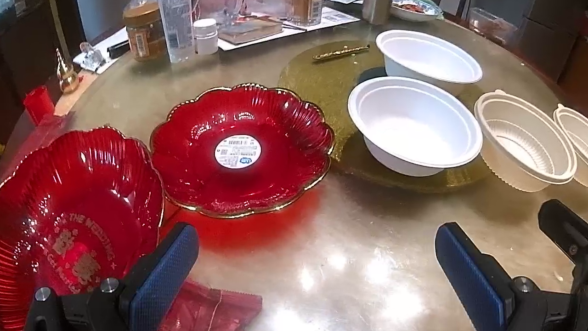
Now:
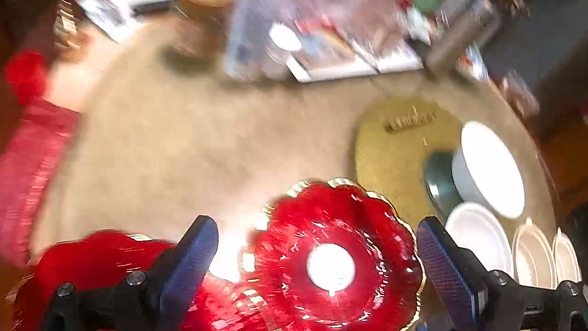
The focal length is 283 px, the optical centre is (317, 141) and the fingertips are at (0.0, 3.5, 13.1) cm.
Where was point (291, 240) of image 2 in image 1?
[195, 135]
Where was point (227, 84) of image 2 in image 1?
[176, 72]
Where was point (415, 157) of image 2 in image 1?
[348, 76]
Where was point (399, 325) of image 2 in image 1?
[311, 179]
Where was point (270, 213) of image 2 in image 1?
[171, 115]
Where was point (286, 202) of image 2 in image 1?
[187, 106]
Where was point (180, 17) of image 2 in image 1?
[130, 32]
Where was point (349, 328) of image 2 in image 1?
[260, 193]
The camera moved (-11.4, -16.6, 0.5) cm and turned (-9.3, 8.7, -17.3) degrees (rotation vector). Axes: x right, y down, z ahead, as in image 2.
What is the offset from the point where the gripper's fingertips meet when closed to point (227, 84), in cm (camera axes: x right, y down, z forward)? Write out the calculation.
In image 1: (176, 72)
Lens distortion: too large to triangulate
Depth by eye ≈ 32.8 cm
Right of the camera ≈ -11.0 cm
Down from the camera ≈ -7.0 cm
Offset = (right, down, depth) − fingertips = (-11.0, -7.0, 32.8) − (0.0, 3.5, 13.1) = (-11.0, -10.5, 19.7) cm
Would closing now pinch that exact spot? no
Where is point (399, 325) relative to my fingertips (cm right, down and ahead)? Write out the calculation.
In image 1: (311, 179)
Lens distortion: too large to triangulate
Depth by eye ≈ 19.6 cm
Right of the camera ≈ 7.0 cm
Down from the camera ≈ 15.6 cm
Offset = (right, down, depth) − fingertips = (7.0, 15.6, 19.6) − (0.0, 3.5, 13.1) = (7.0, 12.1, 6.5) cm
Would closing now pinch that exact spot? no
